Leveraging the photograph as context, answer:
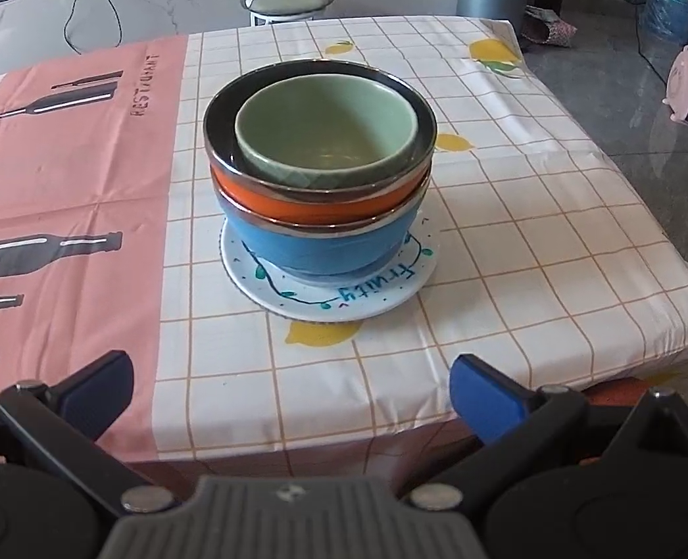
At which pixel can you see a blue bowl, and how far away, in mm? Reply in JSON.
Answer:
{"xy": [321, 247], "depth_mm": 246}

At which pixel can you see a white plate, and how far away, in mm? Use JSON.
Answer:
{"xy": [368, 300], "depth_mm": 291}

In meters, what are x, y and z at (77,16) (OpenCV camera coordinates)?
(-0.873, -0.871, 1.299)

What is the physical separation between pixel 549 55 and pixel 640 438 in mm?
1754

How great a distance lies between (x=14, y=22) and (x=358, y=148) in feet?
5.50

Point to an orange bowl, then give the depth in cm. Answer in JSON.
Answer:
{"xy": [295, 210], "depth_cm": 22.6}

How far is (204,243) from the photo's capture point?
1.129ft

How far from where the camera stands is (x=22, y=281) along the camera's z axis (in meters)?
0.31

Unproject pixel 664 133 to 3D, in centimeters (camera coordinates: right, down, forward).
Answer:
(98.3, -41.1, 121.6)

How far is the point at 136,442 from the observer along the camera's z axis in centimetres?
24.2

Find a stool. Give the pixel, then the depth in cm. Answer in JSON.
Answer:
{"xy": [289, 0], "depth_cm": 120.5}

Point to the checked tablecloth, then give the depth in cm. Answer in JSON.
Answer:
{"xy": [532, 191], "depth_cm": 38.7}

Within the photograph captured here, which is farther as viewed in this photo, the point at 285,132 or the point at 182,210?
the point at 182,210

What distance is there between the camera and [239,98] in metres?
0.26

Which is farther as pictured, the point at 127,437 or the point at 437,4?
the point at 437,4

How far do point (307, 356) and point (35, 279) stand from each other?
21.3cm

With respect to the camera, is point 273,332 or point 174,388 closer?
point 174,388

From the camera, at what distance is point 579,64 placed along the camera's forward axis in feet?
4.79

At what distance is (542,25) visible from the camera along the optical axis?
1474 mm

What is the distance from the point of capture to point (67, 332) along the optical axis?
0.941ft

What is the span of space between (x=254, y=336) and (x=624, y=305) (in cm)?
25.4

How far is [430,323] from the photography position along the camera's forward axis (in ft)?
0.99

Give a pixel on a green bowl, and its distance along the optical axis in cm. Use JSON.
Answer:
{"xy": [325, 139], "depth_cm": 28.6}
